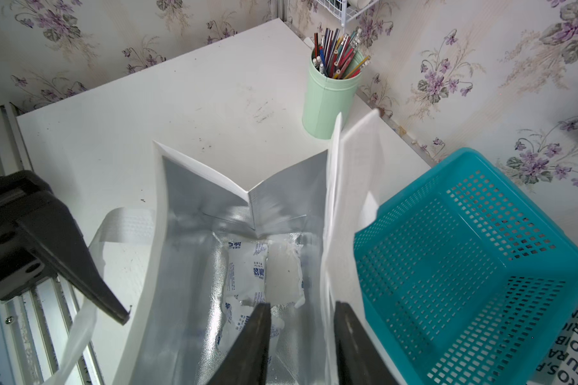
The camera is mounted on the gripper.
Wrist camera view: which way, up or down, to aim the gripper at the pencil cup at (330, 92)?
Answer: up
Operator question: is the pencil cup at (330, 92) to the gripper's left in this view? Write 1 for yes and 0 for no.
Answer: 0
